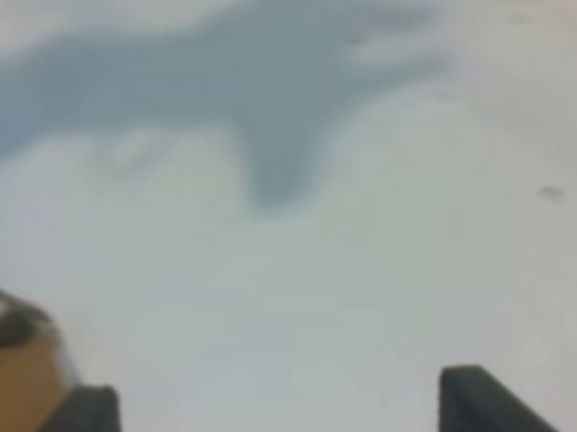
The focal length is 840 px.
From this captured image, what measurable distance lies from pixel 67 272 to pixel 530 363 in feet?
0.851

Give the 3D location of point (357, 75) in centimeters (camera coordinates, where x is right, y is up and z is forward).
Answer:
(3.9, 7.9, 47.7)

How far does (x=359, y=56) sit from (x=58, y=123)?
0.200m

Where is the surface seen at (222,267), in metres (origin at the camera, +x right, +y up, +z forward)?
(-0.036, -0.028, 0.455)

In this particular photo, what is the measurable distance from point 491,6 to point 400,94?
71mm

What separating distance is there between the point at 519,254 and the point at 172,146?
215 millimetres

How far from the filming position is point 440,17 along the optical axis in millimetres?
478

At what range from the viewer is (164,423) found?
42.0 cm

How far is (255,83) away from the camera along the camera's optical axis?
0.501 meters

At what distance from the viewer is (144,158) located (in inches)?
19.99

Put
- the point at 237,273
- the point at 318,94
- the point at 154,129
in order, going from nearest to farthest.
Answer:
the point at 237,273, the point at 318,94, the point at 154,129

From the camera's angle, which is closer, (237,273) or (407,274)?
(407,274)

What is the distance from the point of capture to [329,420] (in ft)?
1.278

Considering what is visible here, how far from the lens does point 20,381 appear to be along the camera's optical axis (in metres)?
1.493

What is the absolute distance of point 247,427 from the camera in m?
0.407

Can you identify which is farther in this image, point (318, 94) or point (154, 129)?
point (154, 129)

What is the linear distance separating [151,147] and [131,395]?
0.154m

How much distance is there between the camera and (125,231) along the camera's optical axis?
1.599 ft

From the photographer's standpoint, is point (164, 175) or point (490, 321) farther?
point (164, 175)

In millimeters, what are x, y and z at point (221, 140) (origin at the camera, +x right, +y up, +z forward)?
(-40, 45, 496)

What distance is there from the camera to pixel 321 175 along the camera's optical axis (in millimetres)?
454

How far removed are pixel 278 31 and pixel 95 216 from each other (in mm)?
157

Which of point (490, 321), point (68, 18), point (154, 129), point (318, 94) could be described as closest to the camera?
point (490, 321)
